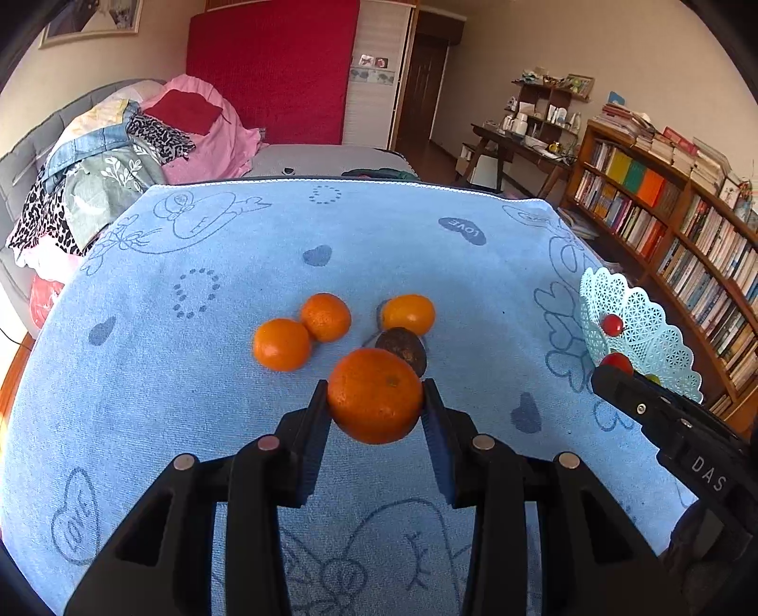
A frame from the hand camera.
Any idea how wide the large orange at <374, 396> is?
35 mm

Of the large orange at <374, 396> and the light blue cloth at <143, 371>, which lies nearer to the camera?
the large orange

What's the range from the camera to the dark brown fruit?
204 mm

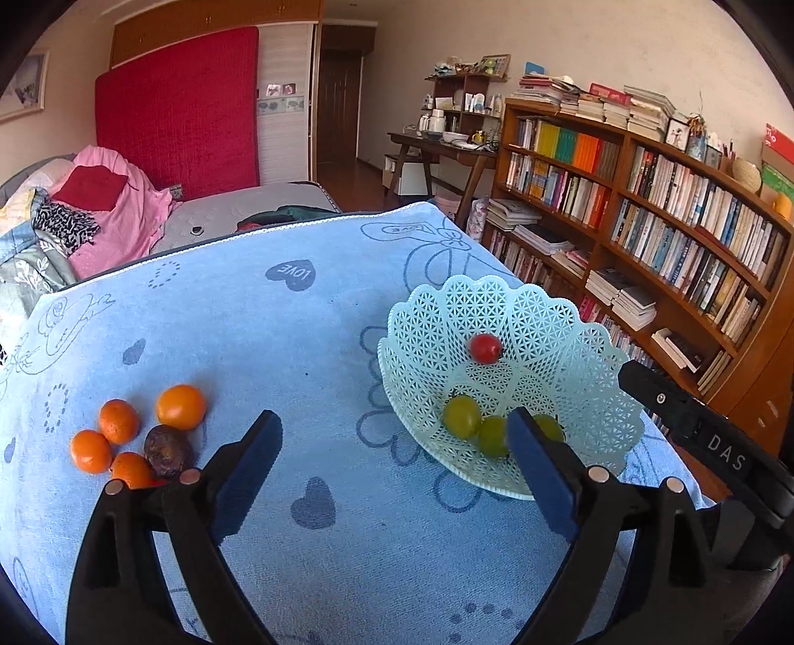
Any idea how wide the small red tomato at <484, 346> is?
29 mm

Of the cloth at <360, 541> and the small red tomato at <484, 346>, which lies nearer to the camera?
the cloth

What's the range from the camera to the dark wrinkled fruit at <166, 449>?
159 mm

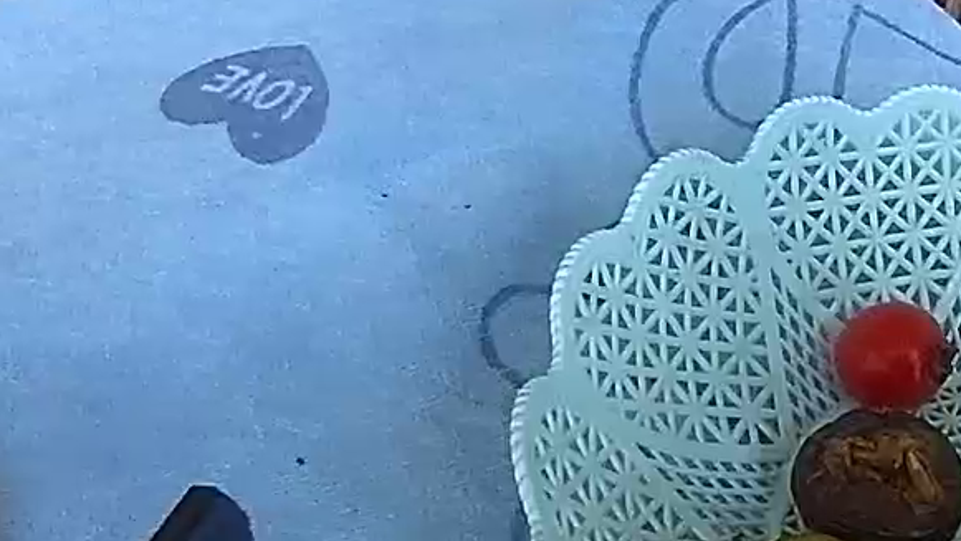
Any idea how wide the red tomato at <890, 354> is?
28 mm

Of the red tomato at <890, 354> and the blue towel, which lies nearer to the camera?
the red tomato

